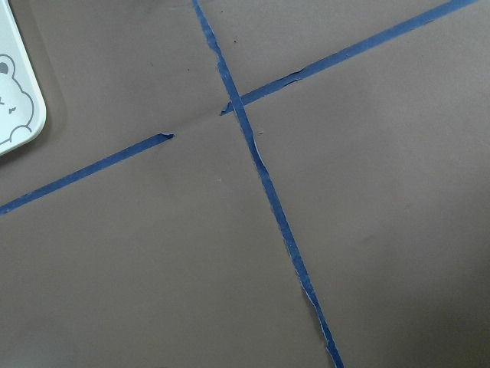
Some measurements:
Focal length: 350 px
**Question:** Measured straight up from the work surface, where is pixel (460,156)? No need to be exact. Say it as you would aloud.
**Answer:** zero millimetres

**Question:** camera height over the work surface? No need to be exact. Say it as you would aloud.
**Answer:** three hundred fifty millimetres

